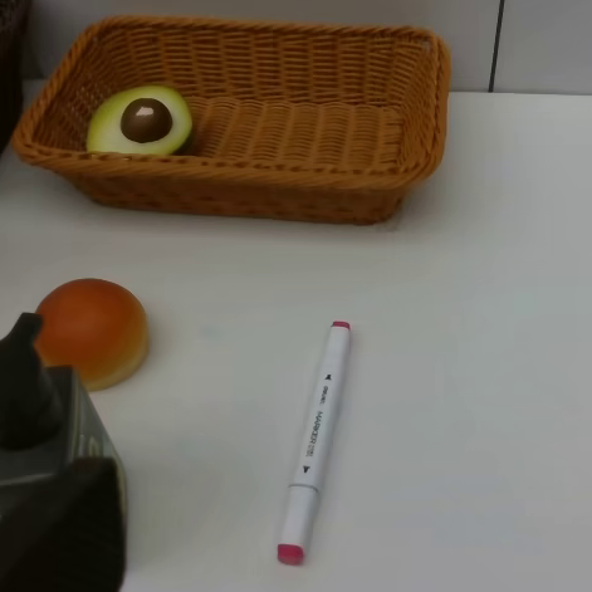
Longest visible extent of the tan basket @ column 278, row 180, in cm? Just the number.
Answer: 29.9
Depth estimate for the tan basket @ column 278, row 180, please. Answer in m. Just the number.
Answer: 0.494
